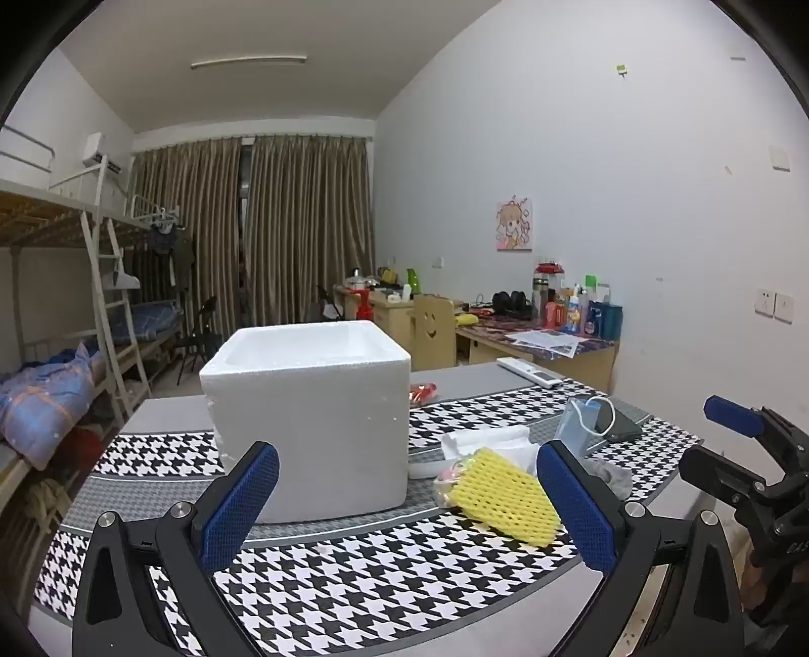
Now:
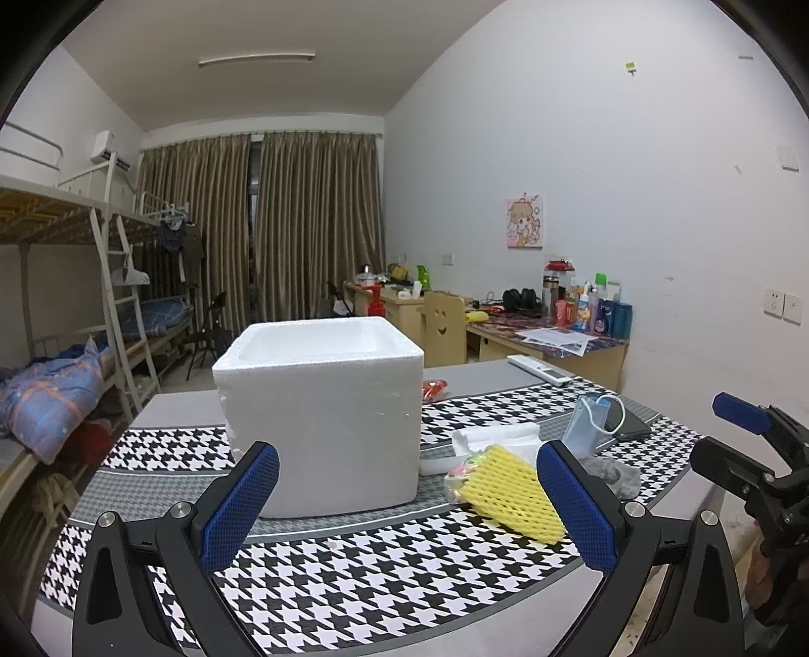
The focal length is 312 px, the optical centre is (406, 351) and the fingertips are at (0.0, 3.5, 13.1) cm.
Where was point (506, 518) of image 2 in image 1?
[496, 521]
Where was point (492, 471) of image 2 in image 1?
[481, 474]
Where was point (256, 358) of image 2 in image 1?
[243, 362]
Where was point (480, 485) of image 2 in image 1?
[469, 489]
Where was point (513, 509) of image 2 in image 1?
[504, 512]
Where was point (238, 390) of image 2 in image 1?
[225, 395]
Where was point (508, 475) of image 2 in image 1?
[497, 478]
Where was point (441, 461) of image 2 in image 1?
[431, 464]
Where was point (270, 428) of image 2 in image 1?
[261, 431]
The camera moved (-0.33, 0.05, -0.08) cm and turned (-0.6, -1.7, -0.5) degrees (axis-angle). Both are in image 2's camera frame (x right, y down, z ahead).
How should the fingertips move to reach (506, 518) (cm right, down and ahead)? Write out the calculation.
Same point in image 1: (496, 521)
Lens distortion: too large to triangulate
Depth: about 24.7 cm
Right of the camera: about 9.1 cm
Down from the camera: about 15.3 cm
Offset = (right, down, depth) - fingertips = (9.1, 15.3, 24.7) - (0.0, 3.5, 13.1) = (9.1, 11.8, 11.6) cm
Between the fingers? no
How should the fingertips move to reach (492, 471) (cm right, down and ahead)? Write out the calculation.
Same point in image 1: (481, 474)
Lens distortion: small
Without the rotation = (481, 474) rotated by (0.6, 1.7, 0.5) degrees = (489, 472)
Disparity in x = 489 - 492 = -3 px, too small to triangulate
Depth: about 26.9 cm
Right of the camera: about 8.0 cm
Down from the camera: about 11.2 cm
Offset = (right, down, depth) - fingertips = (8.0, 11.2, 26.9) - (0.0, 3.5, 13.1) = (8.0, 7.7, 13.8) cm
Between the fingers? no
